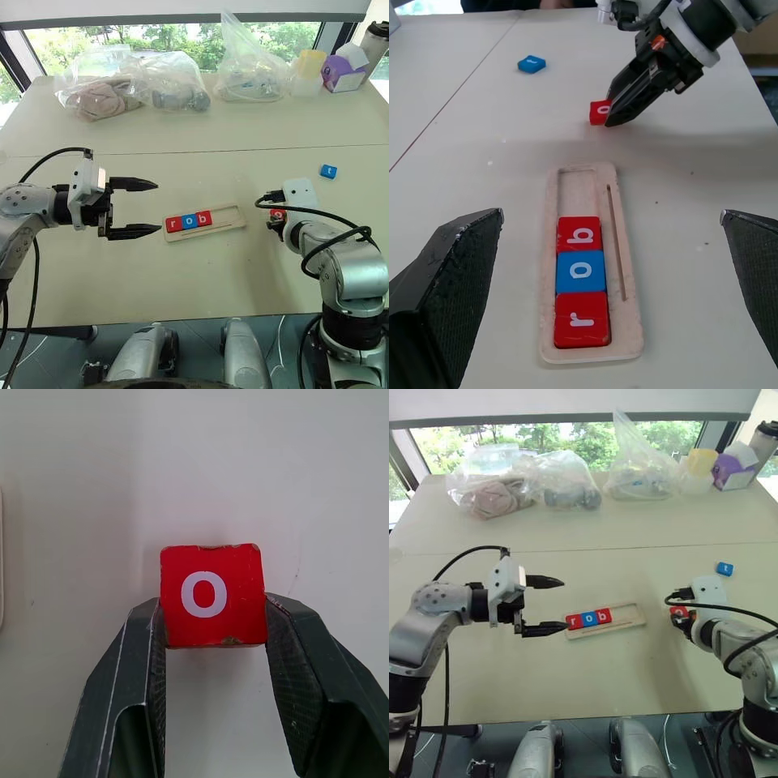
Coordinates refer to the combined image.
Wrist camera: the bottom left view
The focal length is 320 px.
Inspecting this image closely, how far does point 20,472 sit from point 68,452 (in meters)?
0.018

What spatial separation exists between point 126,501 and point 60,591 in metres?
0.039

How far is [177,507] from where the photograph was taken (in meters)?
0.115

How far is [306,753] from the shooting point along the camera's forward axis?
0.066 metres

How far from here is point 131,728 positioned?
0.196ft

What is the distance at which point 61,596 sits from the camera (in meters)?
0.103

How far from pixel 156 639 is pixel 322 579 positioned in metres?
0.068

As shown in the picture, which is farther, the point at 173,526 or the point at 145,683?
the point at 173,526

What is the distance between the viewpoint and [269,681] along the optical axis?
102mm

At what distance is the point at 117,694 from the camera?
6.0 centimetres

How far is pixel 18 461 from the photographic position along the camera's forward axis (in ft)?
0.358

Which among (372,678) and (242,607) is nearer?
(372,678)

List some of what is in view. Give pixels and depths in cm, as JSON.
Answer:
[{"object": "red block", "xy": [211, 596], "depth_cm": 9.6}]

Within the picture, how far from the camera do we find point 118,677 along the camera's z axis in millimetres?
63

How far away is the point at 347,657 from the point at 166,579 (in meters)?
0.053

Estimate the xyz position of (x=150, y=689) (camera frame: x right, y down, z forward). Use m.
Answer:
(-0.009, 0.021, 0.062)

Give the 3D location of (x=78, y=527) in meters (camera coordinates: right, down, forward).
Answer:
(-0.041, -0.019, 0.109)

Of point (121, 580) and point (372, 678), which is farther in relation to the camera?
point (121, 580)
